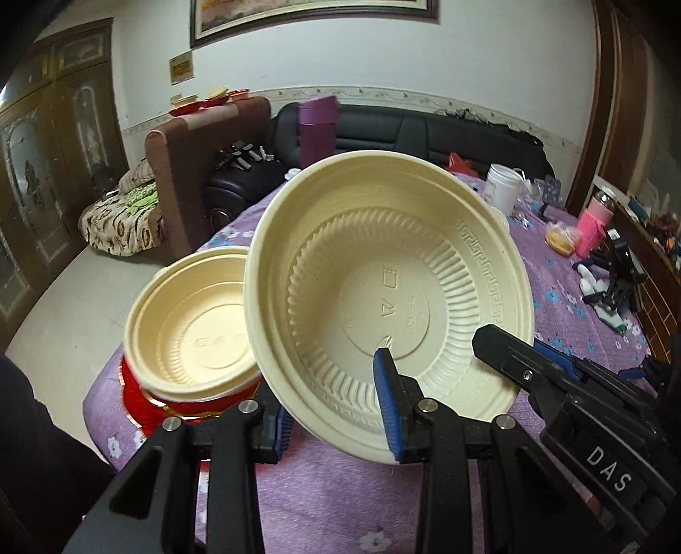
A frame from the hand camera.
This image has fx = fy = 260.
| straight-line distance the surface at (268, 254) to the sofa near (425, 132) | 1.57 m |
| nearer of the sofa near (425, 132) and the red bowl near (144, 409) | the red bowl |
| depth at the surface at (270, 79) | 1.43 m |
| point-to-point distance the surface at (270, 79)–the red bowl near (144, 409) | 2.10 m |
